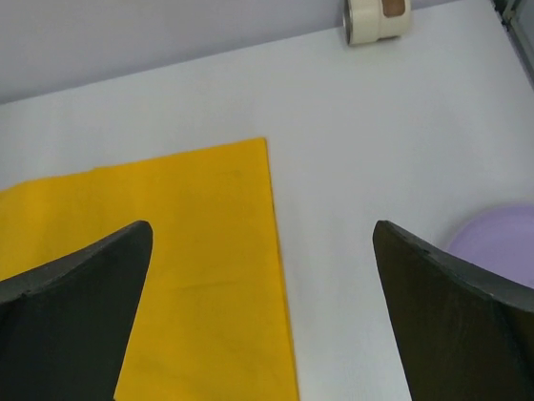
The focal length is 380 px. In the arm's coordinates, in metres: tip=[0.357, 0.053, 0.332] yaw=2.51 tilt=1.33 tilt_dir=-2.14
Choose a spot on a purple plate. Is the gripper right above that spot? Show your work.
Purple plate: at (522, 242)
Where the gripper would land: (322, 310)
Error right in the image ≈ 0.227 m
Error up in the image ≈ 0.066 m
Image right, in the arm's axes = (cos(yaw), sin(yaw)) = (cos(2.51), sin(2.51)) = (-0.807, 0.590)
Image up, in the arm's axes = (-sin(yaw), cos(yaw)) = (-0.590, -0.807)
Move = error right × image right + error up × image up = 0.227 × (-0.807, 0.590) + 0.066 × (-0.590, -0.807) = (-0.222, 0.081) m
New position = tip + move = (0.357, 0.053) + (-0.222, 0.081) = (0.135, 0.134) m
Length of the move = √((-0.222)² + 0.081²) = 0.236 m
Lined up (within 0.02 m)? 0.236 ≥ 0.02, so no
